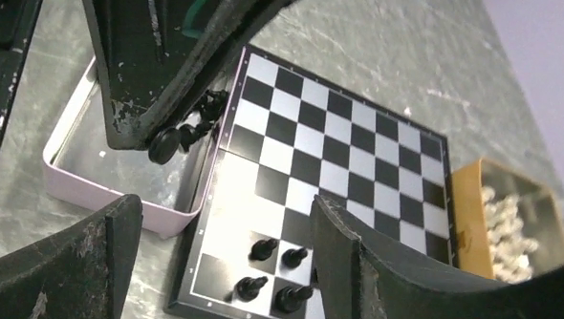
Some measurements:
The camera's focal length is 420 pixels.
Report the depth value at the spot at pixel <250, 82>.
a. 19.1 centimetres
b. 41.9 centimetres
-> b.
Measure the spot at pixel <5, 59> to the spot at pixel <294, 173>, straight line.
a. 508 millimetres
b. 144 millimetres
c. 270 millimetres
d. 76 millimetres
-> c.
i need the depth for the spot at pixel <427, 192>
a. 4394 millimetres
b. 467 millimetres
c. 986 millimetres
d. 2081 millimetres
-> b.
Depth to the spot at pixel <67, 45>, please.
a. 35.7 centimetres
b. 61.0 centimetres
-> a.
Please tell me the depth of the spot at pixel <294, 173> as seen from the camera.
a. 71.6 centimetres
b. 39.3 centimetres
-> b.
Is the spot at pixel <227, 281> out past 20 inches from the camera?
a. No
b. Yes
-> a.
